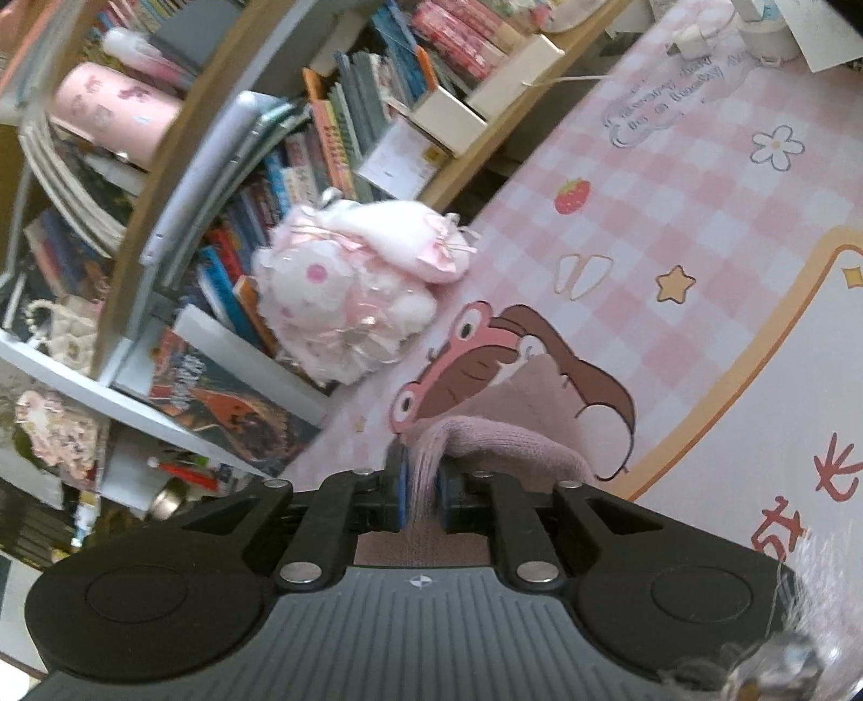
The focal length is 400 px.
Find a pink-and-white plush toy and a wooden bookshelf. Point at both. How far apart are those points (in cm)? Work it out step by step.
Pink-and-white plush toy: at (343, 276), depth ≈ 34.6 cm
Wooden bookshelf: at (457, 173), depth ≈ 39.7 cm
Difference across the image ≈ 16.5 cm
Depth difference = 39.7 - 34.6 = 5.1 cm
Straight-line distance = √(difference across the image² + depth difference²) = √(16.5² + 5.1²) = 17.3 cm
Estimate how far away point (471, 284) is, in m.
0.360
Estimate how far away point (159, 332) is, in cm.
66.6
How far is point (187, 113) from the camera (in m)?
0.294
